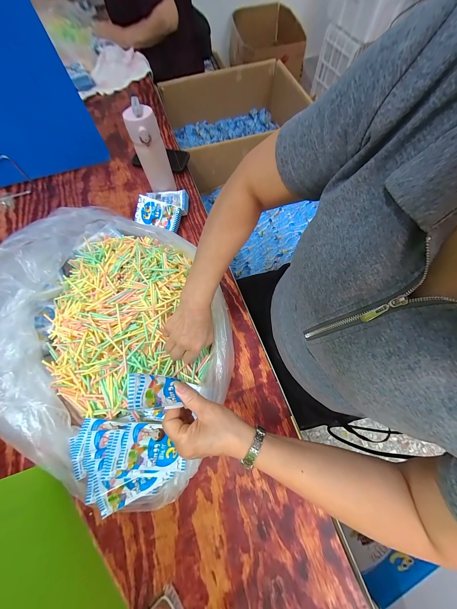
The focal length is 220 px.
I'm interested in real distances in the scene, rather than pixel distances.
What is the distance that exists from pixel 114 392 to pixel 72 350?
0.111 metres

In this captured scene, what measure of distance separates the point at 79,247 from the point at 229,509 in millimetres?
604

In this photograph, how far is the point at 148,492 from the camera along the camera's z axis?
1.170ft

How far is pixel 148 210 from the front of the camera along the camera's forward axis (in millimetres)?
551

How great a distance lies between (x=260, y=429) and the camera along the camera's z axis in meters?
0.282

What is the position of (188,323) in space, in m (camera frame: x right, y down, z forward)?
(-0.068, 0.032, 0.374)

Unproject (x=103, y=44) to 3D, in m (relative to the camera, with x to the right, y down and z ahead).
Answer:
(-0.600, -1.249, 1.051)

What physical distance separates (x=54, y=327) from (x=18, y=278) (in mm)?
114

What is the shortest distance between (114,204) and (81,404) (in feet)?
1.696

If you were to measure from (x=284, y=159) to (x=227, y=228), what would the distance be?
114 millimetres

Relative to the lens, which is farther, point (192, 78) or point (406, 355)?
point (192, 78)

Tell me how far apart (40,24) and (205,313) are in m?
0.706

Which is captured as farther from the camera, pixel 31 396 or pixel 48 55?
pixel 48 55

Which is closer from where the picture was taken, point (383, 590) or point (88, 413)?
point (88, 413)

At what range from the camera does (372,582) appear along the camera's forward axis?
1.722 ft

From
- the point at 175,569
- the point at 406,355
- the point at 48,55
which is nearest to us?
the point at 406,355

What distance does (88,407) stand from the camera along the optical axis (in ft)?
1.345

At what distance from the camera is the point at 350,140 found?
190 mm

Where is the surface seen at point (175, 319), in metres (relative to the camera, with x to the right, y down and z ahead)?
(-0.093, 0.026, 0.383)

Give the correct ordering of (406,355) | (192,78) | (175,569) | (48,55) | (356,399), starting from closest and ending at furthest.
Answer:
(406,355) → (356,399) → (175,569) → (48,55) → (192,78)

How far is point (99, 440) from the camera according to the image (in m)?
0.359

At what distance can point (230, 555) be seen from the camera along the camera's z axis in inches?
13.45

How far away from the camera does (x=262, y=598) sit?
32.5 cm
